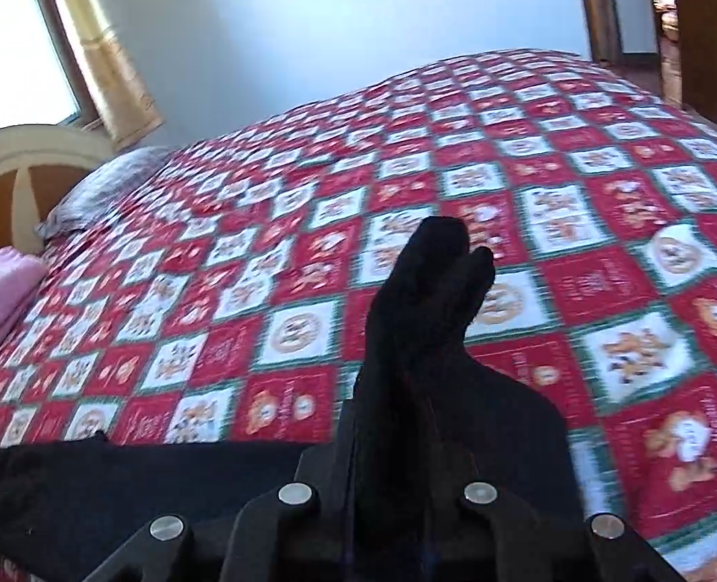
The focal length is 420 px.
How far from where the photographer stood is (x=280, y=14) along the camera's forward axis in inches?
76.43

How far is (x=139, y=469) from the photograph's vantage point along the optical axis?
0.316m

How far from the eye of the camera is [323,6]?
6.261ft

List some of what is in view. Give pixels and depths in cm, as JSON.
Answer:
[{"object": "pants", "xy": [157, 487], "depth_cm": 29.7}]

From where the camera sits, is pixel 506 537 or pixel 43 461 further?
pixel 43 461

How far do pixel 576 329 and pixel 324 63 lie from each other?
2.260 metres

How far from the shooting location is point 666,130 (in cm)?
52.1

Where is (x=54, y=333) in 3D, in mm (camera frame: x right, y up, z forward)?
(-577, -76, 641)

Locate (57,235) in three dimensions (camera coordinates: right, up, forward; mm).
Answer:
(-1085, 204, 1222)

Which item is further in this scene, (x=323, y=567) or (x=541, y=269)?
(x=541, y=269)

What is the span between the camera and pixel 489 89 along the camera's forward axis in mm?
896

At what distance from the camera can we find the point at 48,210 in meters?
1.299

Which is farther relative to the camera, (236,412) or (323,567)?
(236,412)

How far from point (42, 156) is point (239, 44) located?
1.312 meters

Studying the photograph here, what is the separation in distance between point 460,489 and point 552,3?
2540mm

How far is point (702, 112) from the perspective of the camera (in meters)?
1.880

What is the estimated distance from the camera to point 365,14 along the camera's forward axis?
1.920 metres

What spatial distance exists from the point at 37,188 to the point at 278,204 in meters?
1.253
